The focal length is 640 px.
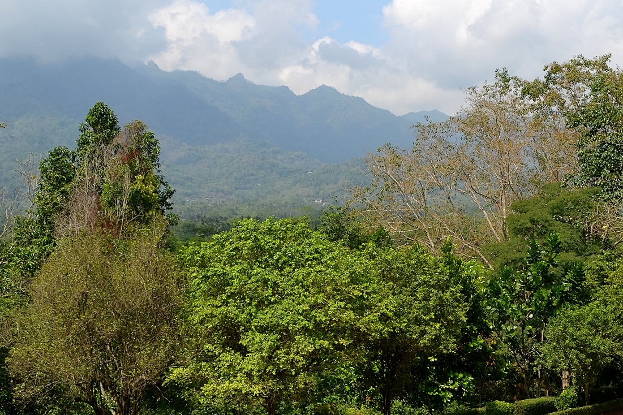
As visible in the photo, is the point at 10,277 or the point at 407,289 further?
the point at 10,277

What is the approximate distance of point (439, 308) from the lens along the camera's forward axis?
17.7m

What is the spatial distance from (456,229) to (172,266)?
21.8 m

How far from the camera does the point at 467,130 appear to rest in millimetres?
35797

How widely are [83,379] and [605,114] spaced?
2122 cm

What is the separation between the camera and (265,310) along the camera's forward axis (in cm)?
1518

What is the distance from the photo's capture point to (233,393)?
1474 centimetres

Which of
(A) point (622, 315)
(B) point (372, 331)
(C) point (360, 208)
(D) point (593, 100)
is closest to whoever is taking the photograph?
(B) point (372, 331)

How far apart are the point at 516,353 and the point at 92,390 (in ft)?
48.2

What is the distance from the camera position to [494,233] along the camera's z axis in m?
36.2

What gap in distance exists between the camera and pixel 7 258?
3238 centimetres

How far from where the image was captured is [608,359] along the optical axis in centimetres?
1986

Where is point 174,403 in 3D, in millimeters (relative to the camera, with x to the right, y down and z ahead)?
(-4812, 7017, 24548)

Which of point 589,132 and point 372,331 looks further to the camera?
point 589,132

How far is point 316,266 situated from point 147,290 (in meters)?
4.48

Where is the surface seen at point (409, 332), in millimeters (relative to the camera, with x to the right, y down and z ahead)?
(2558, 3206, 16512)

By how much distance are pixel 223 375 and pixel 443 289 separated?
6.79 metres

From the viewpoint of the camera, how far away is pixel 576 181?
1047 inches

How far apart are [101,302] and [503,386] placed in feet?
50.0

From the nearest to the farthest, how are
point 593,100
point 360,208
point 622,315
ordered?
point 622,315 → point 593,100 → point 360,208

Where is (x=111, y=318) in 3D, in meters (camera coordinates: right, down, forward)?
(-4.83, 2.67, 16.75)

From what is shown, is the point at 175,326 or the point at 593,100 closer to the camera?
the point at 175,326

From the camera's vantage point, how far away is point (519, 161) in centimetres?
3478
